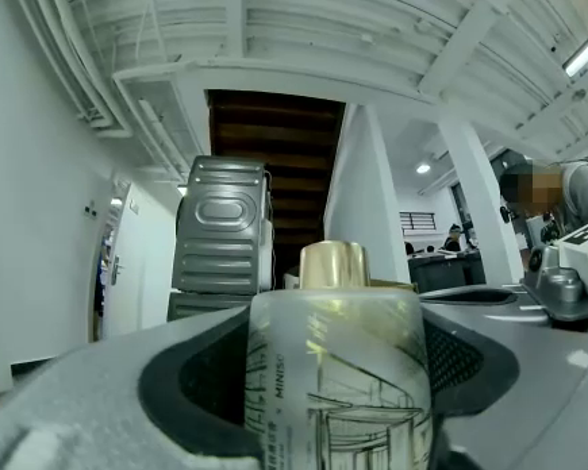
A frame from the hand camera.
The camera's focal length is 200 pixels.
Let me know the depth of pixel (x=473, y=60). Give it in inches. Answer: I'd say 37.7 in.
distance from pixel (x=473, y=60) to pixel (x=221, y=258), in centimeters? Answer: Somewhere around 253.3 cm.
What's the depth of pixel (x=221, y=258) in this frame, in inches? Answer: It's about 43.7 in away.
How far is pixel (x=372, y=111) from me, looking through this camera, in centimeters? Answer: Pixel (x=372, y=111) sits about 146.3 cm away.
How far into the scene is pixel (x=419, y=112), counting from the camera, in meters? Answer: Somewhere near 1.441 m.
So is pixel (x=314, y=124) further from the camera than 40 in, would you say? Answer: Yes
